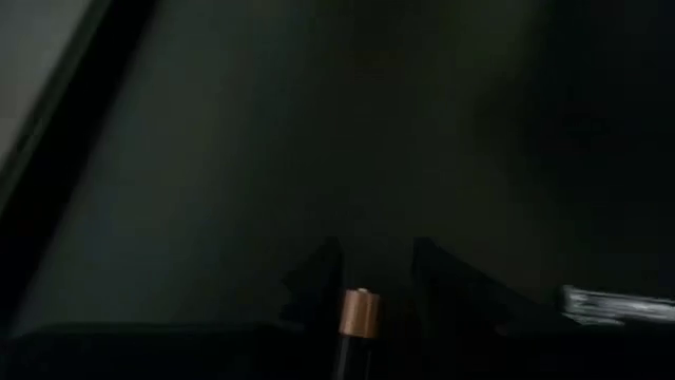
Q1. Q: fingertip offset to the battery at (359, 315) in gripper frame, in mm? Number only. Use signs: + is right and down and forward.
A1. (-3, 33, 10)

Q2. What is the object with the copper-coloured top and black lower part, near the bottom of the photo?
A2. It looks like a battery.

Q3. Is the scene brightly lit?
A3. No, it's very dark.

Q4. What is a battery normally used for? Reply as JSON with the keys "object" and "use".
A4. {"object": "battery", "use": "supplying electrical power to devices"}

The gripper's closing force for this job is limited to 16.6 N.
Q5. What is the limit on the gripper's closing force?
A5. 16.6 N

